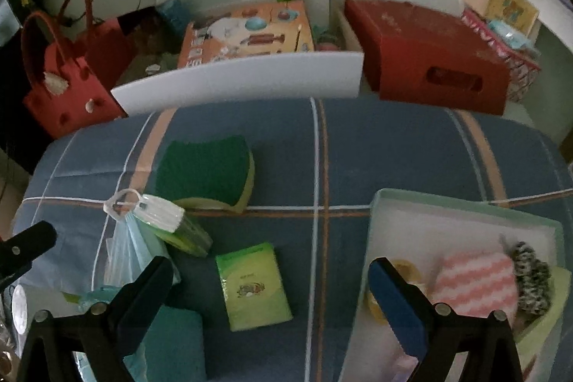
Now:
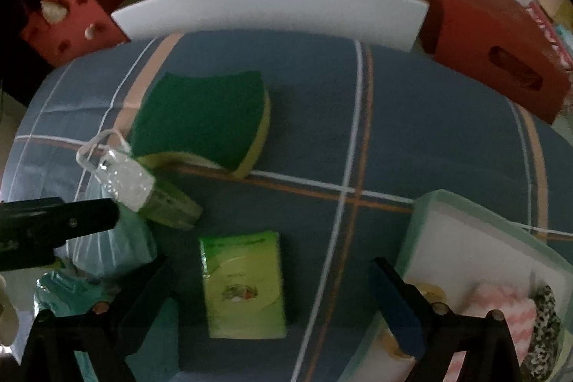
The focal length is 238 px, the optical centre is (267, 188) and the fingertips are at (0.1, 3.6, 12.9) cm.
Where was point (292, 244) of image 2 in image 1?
[284, 253]
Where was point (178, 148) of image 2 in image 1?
[190, 196]
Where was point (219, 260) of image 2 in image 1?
[231, 269]
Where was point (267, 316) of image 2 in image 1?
[274, 303]
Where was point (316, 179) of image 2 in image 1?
[295, 205]
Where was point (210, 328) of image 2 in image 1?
[231, 323]
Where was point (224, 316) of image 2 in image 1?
[241, 310]
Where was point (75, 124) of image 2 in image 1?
[92, 186]
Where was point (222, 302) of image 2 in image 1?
[238, 298]
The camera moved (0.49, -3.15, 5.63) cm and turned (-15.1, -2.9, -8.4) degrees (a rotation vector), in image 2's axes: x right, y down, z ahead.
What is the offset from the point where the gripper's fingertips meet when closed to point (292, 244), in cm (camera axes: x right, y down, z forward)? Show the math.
Match in image 1: (284, 253)
Lens distortion: small
Corrected for the turn = (284, 253) rotated by (15.1, 2.9, 8.4) degrees = (290, 192)
Disparity in y = 192 − 244 = -52 px
Pixels from centre = 192 − 188 = 4 px
Depth = (focal length × move down − pixels from centre × move ahead) / disparity = (238 × (-3.15) − 4 × 5.63) / (-52) = (-749.7 − 22.52) / (-52) = -772.22 / (-52) = 14.9 cm
Right of the camera = (x − centre x) × depth / focal length = (292 − 267) × 14.9 / 238 = 1.6 cm
Down from the camera = (y − centre y) × depth / focal length = (244 − 188) × 14.9 / 238 = 3.5 cm
Offset = (right, down, depth) − fingertips = (1.6, 3.5, 14.9) − (0.1, 3.6, 12.9) = (1.5, -0.1, 2.0) cm
Between the fingers? no
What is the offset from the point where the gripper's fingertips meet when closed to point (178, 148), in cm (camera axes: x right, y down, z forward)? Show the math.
Match in image 1: (190, 196)
Lens distortion: too large to triangulate
Depth ≈ 14.6 cm
Right of the camera ≈ -5.9 cm
Down from the camera ≈ -2.6 cm
Offset = (right, down, depth) − fingertips = (-5.9, -2.6, 14.6) − (0.1, 3.6, 12.9) = (-6.0, -6.2, 1.7) cm
Between the fingers? no
